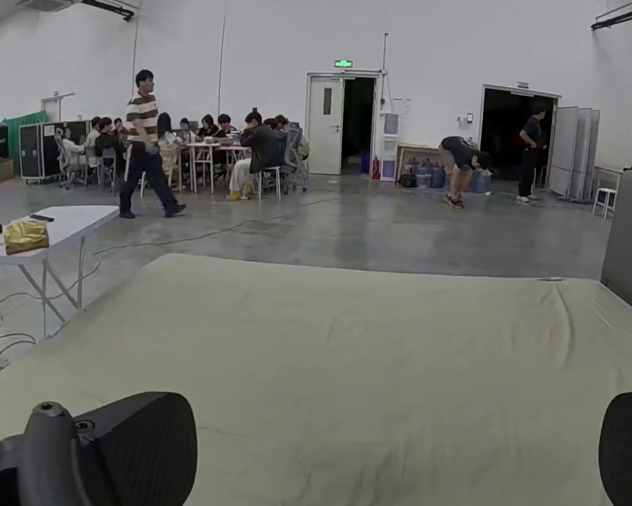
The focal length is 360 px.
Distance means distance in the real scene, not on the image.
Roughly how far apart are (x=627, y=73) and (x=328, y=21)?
6505 mm

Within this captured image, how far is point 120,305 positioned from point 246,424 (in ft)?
2.32

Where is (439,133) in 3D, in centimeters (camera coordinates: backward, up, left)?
(-636.8, 231.9, -235.0)

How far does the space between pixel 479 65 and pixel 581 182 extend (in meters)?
3.01

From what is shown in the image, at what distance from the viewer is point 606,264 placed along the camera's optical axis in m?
1.17

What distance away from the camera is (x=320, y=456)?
620 millimetres

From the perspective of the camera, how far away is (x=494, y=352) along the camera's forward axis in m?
0.88

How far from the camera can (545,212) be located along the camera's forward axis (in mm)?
4622

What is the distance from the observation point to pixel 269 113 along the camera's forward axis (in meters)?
6.97

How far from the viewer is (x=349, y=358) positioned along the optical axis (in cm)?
91.3

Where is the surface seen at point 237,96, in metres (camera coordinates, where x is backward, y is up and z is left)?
(-6.972, 3.174, 1.743)

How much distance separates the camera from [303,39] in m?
6.31

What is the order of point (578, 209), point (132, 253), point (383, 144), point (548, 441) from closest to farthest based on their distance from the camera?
point (548, 441) < point (132, 253) < point (578, 209) < point (383, 144)

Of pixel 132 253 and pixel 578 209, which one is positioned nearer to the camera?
pixel 132 253

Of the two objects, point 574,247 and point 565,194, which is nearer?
point 574,247

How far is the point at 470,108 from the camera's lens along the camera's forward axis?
606.2 centimetres

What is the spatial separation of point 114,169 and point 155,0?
4.61 m

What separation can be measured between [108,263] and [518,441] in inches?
118.80

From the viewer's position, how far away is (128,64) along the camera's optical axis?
23.631 ft

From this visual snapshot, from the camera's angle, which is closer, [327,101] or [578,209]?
[578,209]

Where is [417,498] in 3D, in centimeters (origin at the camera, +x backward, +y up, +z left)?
(-51.1, -42.5, -14.8)

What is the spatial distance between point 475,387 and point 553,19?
780.6 cm

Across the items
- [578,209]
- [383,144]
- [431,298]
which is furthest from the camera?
[383,144]
